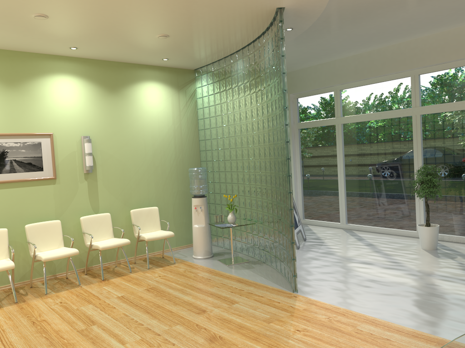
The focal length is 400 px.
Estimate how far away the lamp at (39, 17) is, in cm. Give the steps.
Edges: (33, 16), (48, 17)
True size ≈ 17.2 cm
Size in the image = √((48 − 33)² + (17 − 16)²) = 15 px
Depth = focal length × true size / size in the image = 400 × 17.2 / 15 = 458.7 cm
